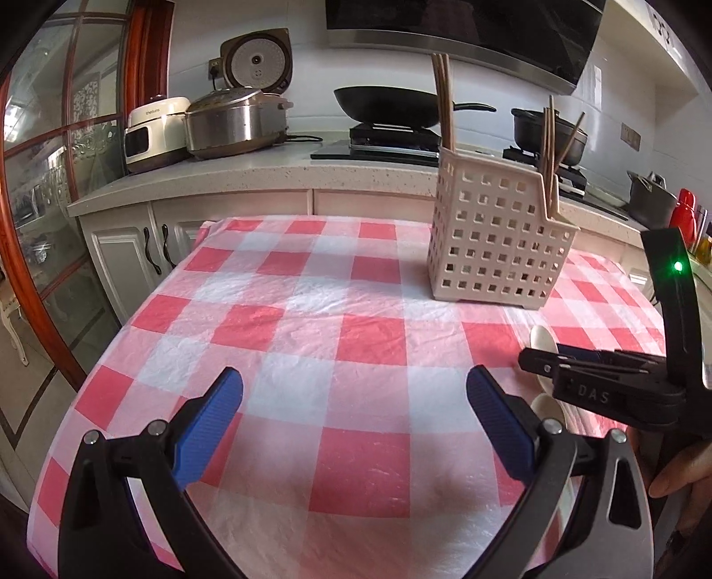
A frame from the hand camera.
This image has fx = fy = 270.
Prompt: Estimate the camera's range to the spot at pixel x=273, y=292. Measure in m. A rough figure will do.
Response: approx. 0.28 m

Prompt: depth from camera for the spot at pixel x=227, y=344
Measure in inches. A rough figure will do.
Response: approx. 8 in

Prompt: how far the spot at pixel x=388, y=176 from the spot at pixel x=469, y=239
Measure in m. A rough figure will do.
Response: approx. 0.22 m

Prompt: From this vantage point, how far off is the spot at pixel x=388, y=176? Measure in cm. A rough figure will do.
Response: approx. 39 cm

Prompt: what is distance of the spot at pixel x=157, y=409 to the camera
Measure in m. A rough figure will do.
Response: approx. 0.15 m

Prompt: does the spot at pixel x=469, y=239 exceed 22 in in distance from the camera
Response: no

